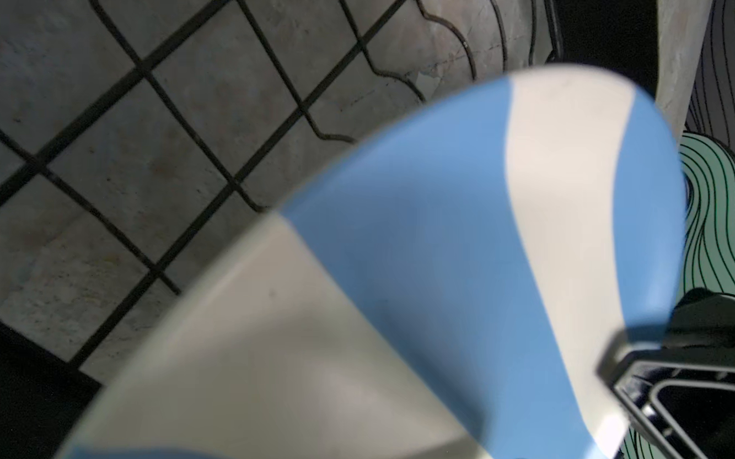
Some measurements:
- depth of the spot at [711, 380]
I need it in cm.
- 13.2 centimeters
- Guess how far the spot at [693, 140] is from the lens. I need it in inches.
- 24.5 inches
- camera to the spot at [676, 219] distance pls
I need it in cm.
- 12.8 centimeters
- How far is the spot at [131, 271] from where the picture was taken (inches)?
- 4.4 inches
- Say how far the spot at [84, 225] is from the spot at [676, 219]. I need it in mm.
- 181 millimeters
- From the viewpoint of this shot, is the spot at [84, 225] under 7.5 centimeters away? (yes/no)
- no
